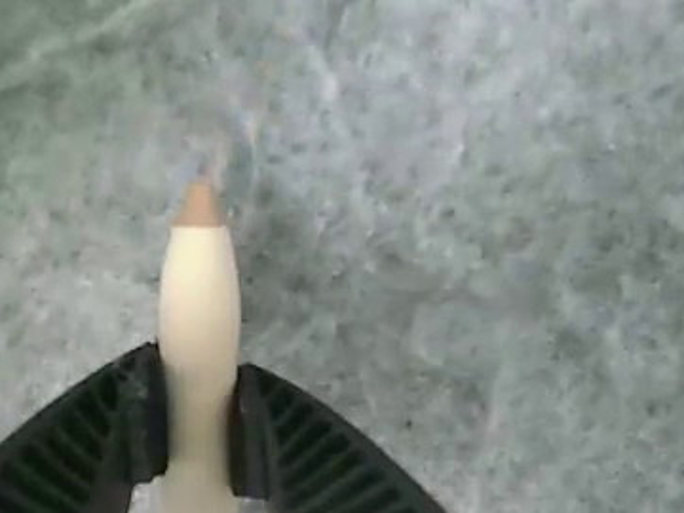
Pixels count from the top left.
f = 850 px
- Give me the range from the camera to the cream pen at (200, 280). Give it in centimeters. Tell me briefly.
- Its depth is about 11.9 centimeters.
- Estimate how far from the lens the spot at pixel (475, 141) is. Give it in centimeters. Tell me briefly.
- 13.3 centimeters from the camera.
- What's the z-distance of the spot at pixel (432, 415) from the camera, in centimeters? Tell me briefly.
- The depth is 14.5 centimeters.
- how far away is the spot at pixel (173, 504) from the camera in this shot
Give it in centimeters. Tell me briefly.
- Its depth is about 12.6 centimeters.
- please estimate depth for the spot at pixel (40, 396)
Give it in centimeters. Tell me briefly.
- Close to 13.4 centimeters.
